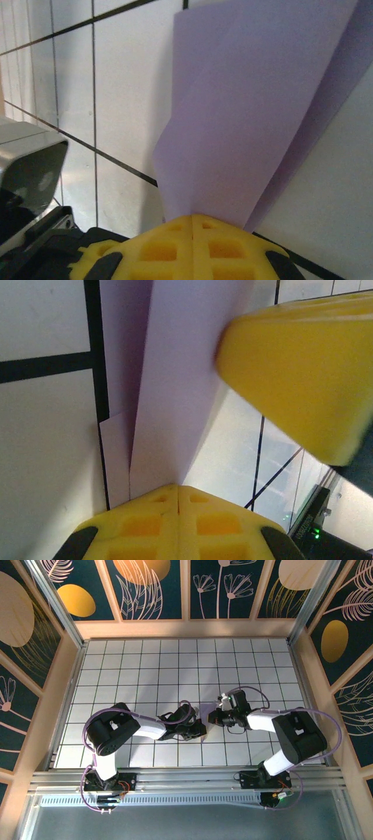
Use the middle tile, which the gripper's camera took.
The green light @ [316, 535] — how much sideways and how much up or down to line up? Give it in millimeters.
166 mm to the right; 195 mm down
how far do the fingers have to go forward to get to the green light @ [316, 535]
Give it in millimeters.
129 mm
